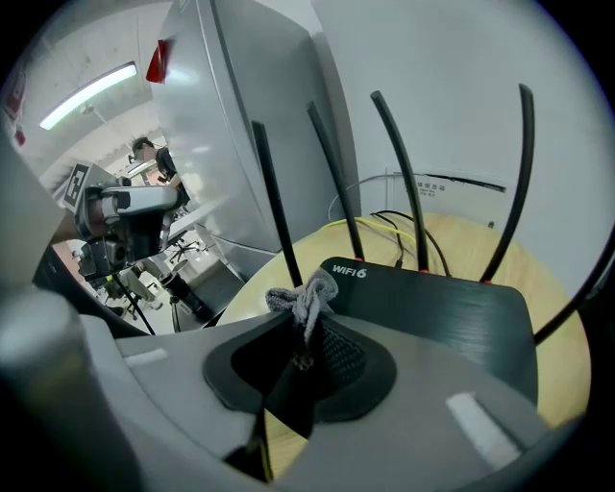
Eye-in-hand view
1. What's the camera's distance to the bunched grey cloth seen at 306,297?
Somewhere near 4.1 in.
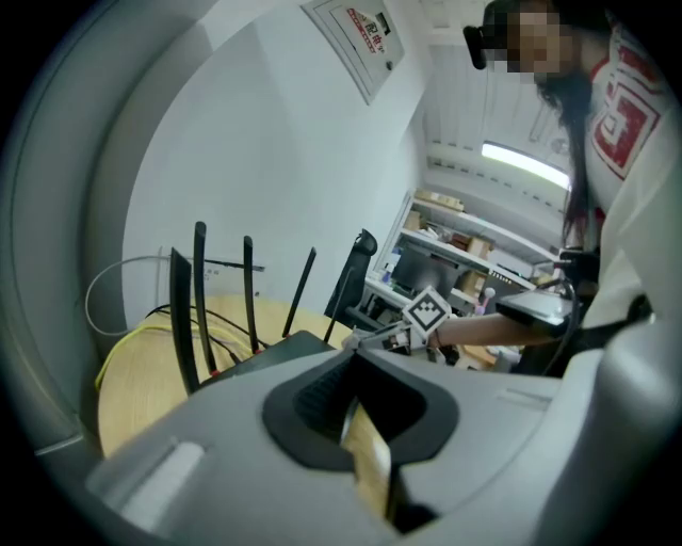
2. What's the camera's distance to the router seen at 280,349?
Somewhere near 10.1 in.
